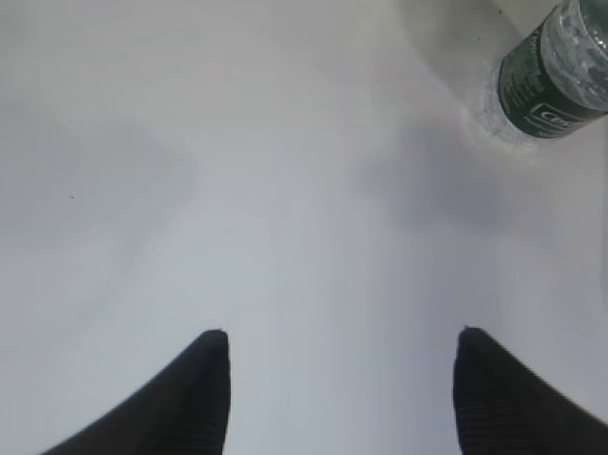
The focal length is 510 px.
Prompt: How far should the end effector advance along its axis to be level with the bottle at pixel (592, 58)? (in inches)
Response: 5.4

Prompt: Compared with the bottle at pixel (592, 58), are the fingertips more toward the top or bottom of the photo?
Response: bottom

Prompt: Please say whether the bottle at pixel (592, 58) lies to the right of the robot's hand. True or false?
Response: true

